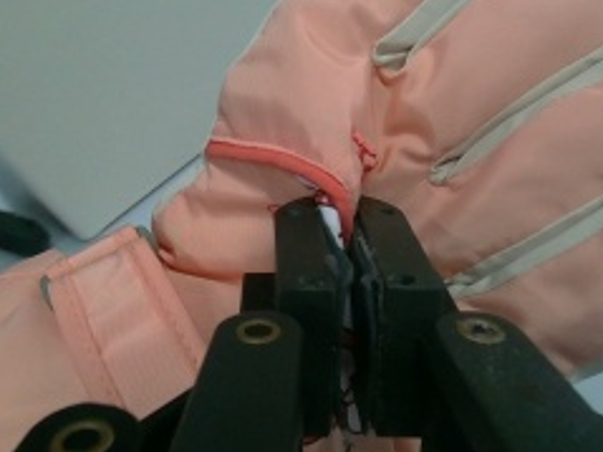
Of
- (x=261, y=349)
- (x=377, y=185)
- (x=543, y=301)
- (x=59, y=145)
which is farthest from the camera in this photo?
(x=59, y=145)

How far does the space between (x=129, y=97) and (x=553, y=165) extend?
0.19 m

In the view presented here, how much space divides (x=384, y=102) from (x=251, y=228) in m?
0.04

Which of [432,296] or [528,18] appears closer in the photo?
[432,296]

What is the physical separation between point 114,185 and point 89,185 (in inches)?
0.52

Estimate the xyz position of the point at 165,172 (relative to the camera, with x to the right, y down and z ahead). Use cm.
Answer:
(-7.1, -2.8, 28.4)

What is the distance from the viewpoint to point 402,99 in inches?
5.06

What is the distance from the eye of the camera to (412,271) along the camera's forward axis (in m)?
0.09

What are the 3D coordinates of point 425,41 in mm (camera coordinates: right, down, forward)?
(29, -43, 129)

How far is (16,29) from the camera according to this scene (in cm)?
19.1

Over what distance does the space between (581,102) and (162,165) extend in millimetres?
213

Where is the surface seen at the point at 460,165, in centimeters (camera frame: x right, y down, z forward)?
(3.7, -1.4, 12.9)

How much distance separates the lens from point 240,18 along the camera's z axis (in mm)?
258

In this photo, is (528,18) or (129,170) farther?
(129,170)

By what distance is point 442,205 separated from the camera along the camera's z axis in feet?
0.42

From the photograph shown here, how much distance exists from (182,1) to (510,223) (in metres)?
0.18

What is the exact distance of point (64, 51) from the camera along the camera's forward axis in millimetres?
208

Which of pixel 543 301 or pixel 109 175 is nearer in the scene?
pixel 543 301

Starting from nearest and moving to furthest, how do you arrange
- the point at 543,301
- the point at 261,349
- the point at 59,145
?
the point at 261,349 < the point at 543,301 < the point at 59,145

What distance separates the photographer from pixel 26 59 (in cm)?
20.0

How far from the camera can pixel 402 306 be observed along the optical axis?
0.268 ft

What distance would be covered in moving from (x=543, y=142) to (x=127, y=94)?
7.32 inches

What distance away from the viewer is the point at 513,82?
0.390 ft
